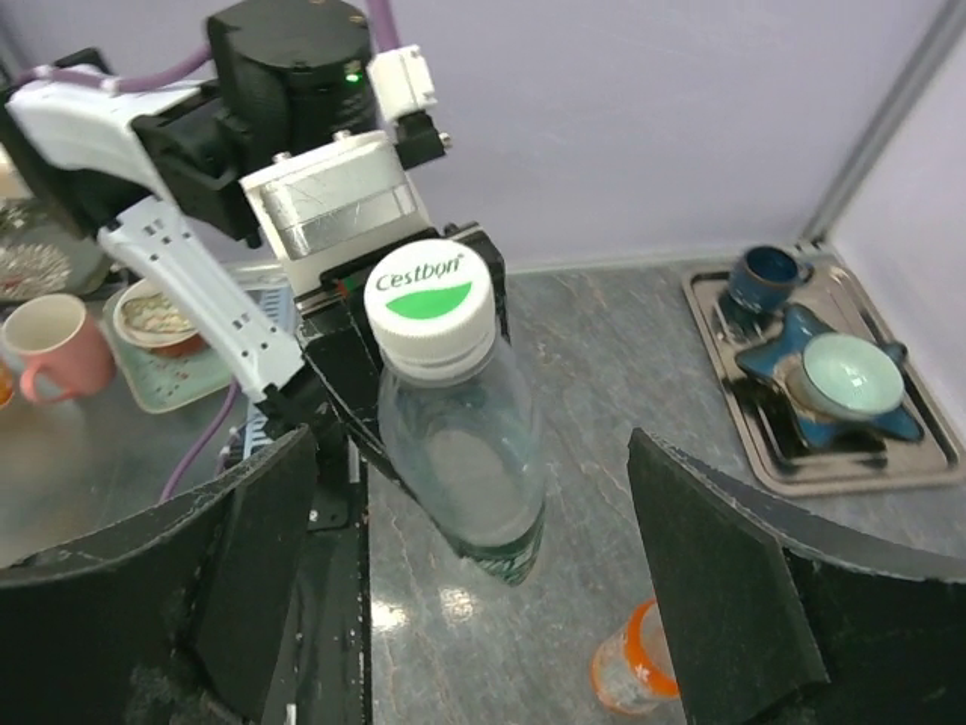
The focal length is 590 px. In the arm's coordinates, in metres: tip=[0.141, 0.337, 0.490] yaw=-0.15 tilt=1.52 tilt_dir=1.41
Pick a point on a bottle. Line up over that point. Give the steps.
Bottle: pixel (458, 411)
Where the gripper would land: (458, 709)
Offset right in the image ≈ -0.004 m
Offset up in the image ≈ 0.019 m
Image right, in the arm's axes = (cos(yaw), sin(yaw)) = (cos(-0.15), sin(-0.15)) = (0.989, -0.149)
Image up, in the arm's axes = (-sin(yaw), cos(yaw)) = (0.149, 0.989)
Move = offset right · image right + offset up · image up = -0.004 · (0.989, -0.149) + 0.019 · (0.149, 0.989) = (-0.001, 0.019) m
New position = tip + move = (0.141, 0.337) + (-0.001, 0.019) = (0.140, 0.356) m
Distance to move = √((-0.001)² + 0.019²) = 0.019 m
Lined up already (within 0.02 m)? 0.019 < 0.02, so yes
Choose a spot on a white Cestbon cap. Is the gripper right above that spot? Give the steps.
White Cestbon cap: pixel (430, 305)
Where the gripper would land: (458, 709)
Offset right in the image ≈ -0.011 m
Offset up in the image ≈ 0.027 m
Image right, in the arm's axes = (cos(yaw), sin(yaw)) = (cos(-0.15), sin(-0.15)) = (0.989, -0.149)
Image up, in the arm's axes = (-sin(yaw), cos(yaw)) = (0.149, 0.989)
Move = offset right · image right + offset up · image up = -0.011 · (0.989, -0.149) + 0.027 · (0.149, 0.989) = (-0.007, 0.028) m
New position = tip + move = (0.141, 0.337) + (-0.007, 0.028) = (0.134, 0.365) m
Distance to move = √((-0.007)² + 0.028²) = 0.029 m
Lined up (within 0.02 m)? 0.029 ≥ 0.02, so no
